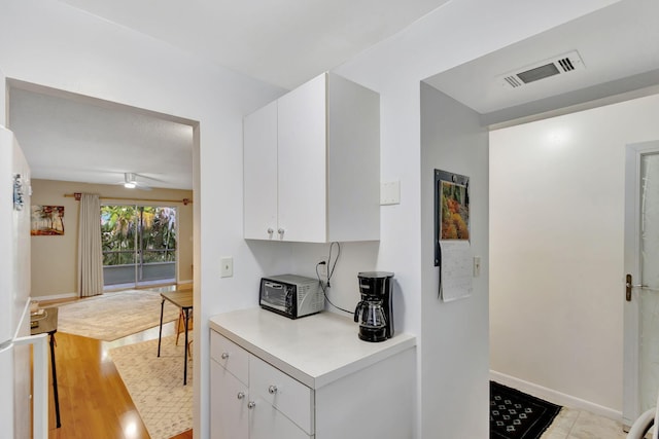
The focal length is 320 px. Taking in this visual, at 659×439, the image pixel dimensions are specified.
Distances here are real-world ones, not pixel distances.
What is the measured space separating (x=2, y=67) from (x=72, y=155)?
357 cm

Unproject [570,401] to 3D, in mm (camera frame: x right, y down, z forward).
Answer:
(1887, 1425, 2463)

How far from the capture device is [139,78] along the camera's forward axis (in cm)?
163

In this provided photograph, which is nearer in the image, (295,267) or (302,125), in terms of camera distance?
(302,125)

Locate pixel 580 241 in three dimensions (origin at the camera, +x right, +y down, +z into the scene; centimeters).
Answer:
(195, 17, 245)

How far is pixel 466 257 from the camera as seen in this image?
5.88 feet

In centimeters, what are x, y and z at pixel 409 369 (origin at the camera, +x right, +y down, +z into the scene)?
(38, 71, 148)

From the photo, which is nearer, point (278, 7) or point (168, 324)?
point (278, 7)

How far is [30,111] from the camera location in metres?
2.57

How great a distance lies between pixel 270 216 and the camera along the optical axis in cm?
179

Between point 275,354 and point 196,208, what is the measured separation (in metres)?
1.02

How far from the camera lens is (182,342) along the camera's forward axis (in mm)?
3969

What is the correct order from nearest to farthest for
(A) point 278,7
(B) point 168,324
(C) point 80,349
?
1. (A) point 278,7
2. (C) point 80,349
3. (B) point 168,324

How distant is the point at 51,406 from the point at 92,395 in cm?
27

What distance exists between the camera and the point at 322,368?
3.83 feet

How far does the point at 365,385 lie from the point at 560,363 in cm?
218

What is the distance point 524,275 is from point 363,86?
7.21 ft

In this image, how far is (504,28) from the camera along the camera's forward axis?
4.10ft

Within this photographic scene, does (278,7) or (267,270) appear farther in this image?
(267,270)

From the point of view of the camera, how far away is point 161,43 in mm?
1701

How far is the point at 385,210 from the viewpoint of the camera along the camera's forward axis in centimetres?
166

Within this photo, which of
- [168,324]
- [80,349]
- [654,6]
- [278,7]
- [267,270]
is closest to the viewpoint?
[654,6]

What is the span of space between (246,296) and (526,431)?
2161 mm
